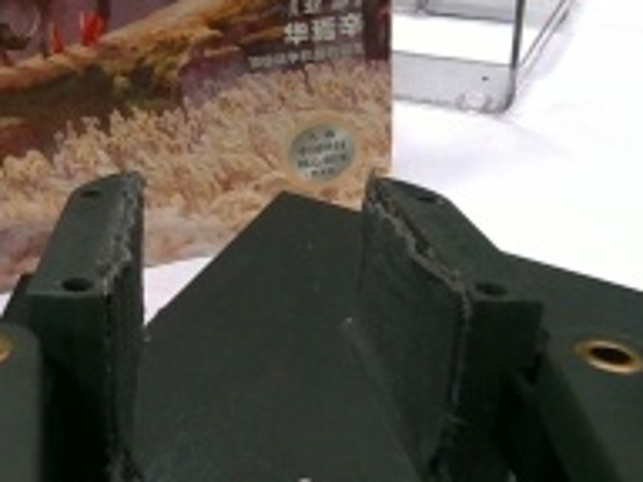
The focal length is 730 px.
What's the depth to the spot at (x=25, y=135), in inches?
Relative to the camera, the spot at (x=25, y=135) sits at a depth of 9.5 inches.

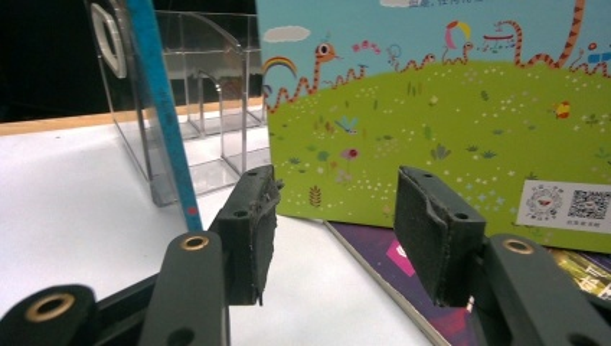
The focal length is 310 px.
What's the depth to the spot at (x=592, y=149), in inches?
Relative to the camera, the spot at (x=592, y=149) sits at a depth of 7.4 inches.

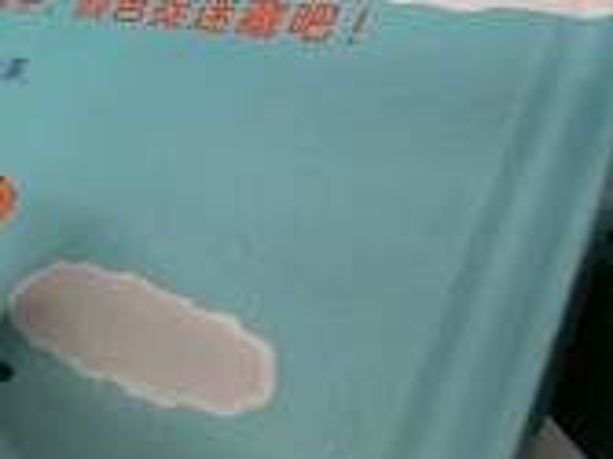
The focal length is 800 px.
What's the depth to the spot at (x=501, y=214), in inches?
Relative to the camera, the spot at (x=501, y=214) sits at a depth of 3.1 inches.

